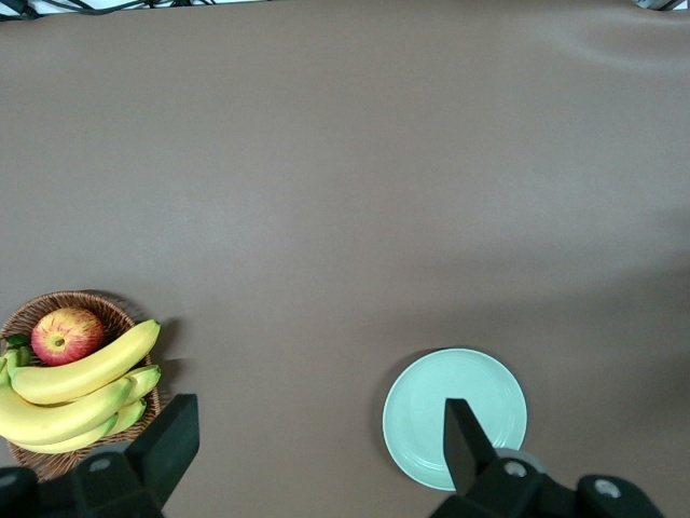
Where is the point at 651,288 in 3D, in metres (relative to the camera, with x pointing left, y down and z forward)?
(-0.433, 0.036, 0.591)

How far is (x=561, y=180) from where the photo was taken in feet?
1.909

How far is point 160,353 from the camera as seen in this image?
0.577 meters

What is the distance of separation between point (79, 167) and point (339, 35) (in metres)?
0.397

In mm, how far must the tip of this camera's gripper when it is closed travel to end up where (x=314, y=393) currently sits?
440

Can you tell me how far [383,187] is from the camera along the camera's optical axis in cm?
57.6

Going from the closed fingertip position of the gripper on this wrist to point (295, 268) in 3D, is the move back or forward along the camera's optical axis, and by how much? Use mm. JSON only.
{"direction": "forward", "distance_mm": 414}

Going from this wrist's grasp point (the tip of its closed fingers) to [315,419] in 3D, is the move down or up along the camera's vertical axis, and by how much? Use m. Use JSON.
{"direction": "down", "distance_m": 0.157}

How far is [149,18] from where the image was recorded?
1.835 feet

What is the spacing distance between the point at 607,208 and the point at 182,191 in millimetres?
593

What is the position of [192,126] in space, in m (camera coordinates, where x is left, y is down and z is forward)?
(0.212, -0.186, 0.566)

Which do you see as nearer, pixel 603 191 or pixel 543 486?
pixel 543 486

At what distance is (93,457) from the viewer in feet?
0.346

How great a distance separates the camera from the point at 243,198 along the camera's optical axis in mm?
572

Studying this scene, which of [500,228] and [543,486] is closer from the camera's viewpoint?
[543,486]

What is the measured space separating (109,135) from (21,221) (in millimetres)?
169

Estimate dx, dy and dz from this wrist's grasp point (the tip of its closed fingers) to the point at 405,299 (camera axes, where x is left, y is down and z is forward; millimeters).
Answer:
(-90, -12, 419)

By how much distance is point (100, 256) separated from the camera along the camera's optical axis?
1.868 feet

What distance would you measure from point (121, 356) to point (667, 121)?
31.18 inches

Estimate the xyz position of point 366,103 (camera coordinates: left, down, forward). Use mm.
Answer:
(-24, -220, 571)

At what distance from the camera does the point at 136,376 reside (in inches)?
20.30

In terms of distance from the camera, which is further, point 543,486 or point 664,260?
point 664,260

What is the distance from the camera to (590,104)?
1.899 ft

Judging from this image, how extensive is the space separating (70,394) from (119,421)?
0.067 m

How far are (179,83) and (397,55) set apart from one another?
29.9cm
